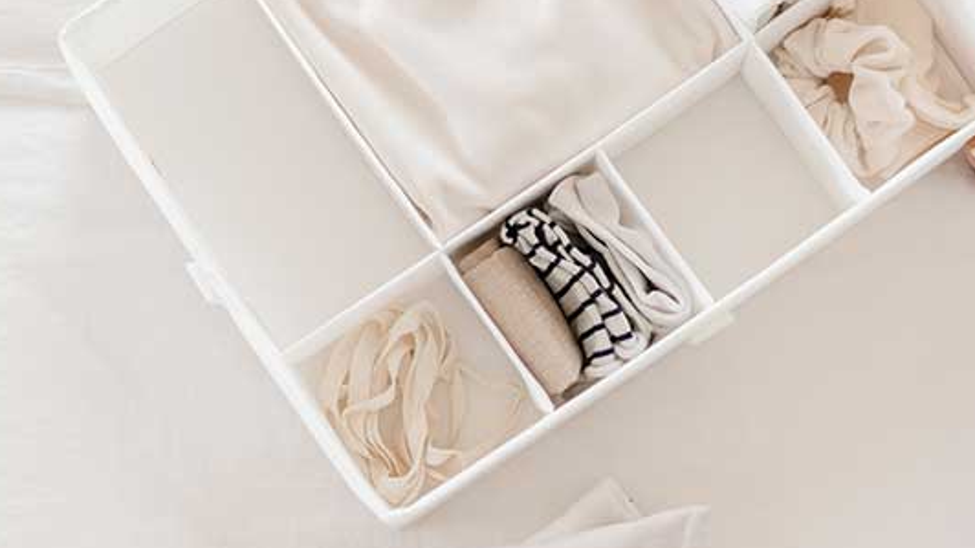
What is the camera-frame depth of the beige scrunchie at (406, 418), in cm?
89.8
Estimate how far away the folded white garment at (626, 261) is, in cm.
89.3
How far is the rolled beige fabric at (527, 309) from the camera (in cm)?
89.0
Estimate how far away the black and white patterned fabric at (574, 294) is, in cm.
88.6
